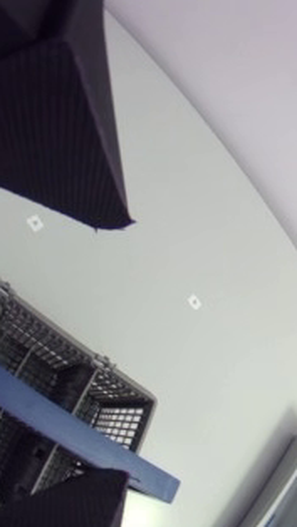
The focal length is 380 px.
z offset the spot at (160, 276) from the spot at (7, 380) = 0.33 m
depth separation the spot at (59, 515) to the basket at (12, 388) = 0.10 m
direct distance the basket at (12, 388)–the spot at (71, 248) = 0.29 m
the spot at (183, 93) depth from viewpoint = 0.66 m
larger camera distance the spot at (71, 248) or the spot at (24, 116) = the spot at (71, 248)
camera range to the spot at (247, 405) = 0.50 m
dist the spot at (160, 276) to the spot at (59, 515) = 0.43 m
